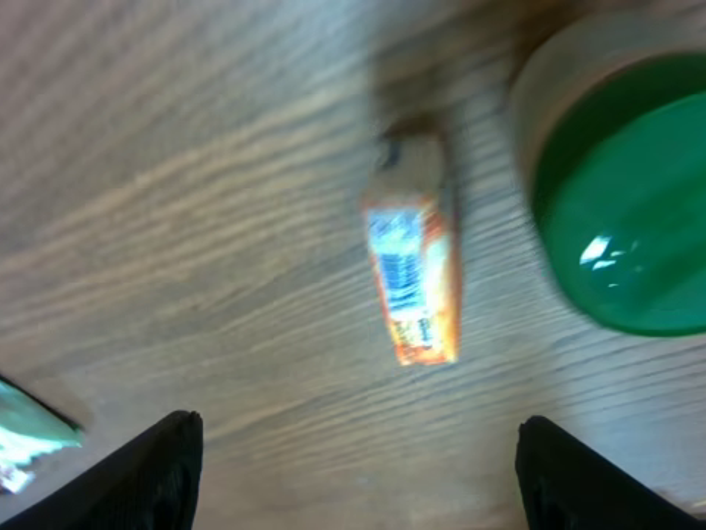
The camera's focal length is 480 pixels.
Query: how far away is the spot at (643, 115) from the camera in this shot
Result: 9.3 centimetres
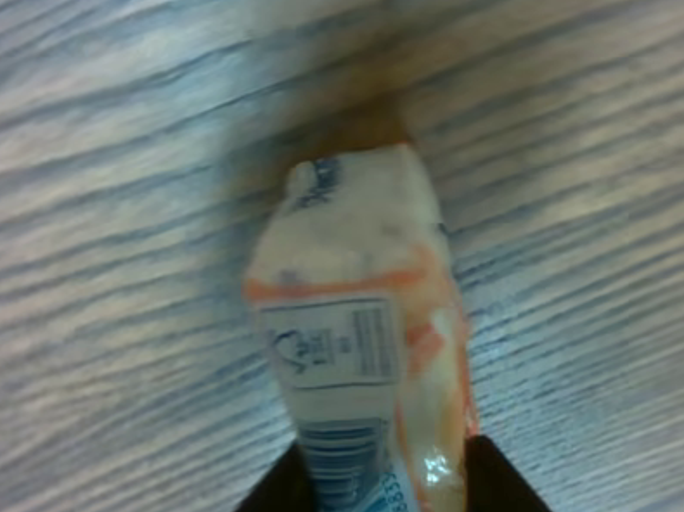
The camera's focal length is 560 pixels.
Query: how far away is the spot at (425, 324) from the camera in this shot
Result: 7.5 centimetres
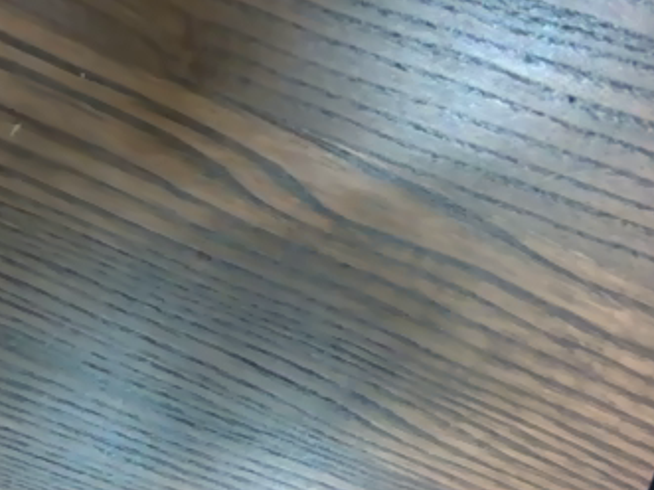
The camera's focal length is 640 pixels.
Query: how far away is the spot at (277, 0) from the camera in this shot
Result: 13.5 centimetres
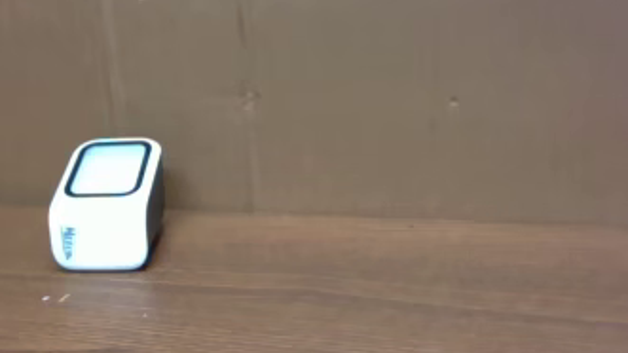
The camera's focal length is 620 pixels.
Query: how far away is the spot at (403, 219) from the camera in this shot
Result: 63.8 centimetres
